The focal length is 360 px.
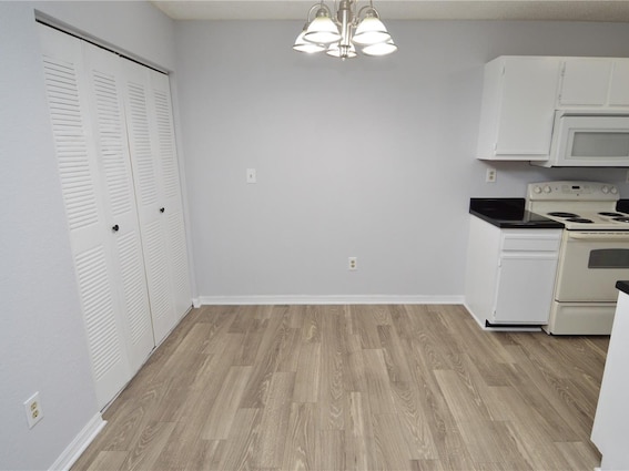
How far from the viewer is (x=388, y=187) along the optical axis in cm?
322

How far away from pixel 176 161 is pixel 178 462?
2.28 m

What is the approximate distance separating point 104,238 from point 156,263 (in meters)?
0.67

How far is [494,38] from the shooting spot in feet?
9.47

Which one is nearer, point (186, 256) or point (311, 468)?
point (311, 468)

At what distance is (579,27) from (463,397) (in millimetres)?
3054

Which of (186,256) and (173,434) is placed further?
(186,256)

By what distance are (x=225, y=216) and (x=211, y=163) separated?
493 mm

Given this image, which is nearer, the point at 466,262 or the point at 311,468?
the point at 311,468

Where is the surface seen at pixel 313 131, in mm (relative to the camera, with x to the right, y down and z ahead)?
(-6, -913, 3122)

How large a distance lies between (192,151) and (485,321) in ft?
9.58

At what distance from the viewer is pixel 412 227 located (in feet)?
10.8

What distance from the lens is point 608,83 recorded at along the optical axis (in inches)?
102

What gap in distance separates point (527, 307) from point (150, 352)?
9.57ft

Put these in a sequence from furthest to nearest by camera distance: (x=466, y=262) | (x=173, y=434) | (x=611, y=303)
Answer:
(x=466, y=262) → (x=611, y=303) → (x=173, y=434)

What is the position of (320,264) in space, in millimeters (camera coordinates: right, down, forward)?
(57, 277, 3418)

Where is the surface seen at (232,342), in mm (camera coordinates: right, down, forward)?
(-641, 845, 2825)

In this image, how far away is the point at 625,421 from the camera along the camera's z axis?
1447mm

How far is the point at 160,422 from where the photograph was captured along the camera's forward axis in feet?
6.63

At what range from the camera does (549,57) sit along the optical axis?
2617mm

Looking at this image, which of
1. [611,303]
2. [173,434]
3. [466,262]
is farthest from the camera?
[466,262]

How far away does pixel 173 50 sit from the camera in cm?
296

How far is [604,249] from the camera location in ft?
8.47
